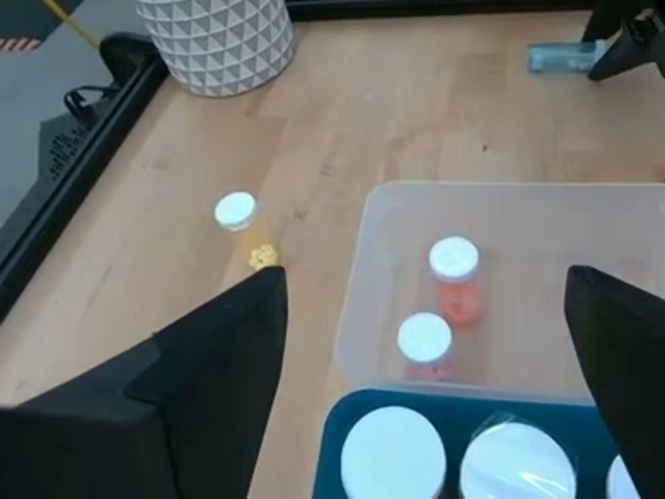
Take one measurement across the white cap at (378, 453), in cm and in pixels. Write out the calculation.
Actual span ≈ 4.4 cm
Endpoints: (341, 453), (444, 453)
Apparent span = 444 - 341 = 103 px
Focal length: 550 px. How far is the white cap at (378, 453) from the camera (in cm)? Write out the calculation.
Depth = focal length · actual span / apparent span = 550 · 4.4 / 103 = 23.5 cm
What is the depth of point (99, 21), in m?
2.486
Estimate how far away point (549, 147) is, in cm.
42.4
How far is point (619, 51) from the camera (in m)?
0.427
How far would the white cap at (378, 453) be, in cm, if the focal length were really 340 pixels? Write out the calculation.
Depth = focal length · actual span / apparent span = 340 · 4.4 / 103 = 14.5 cm
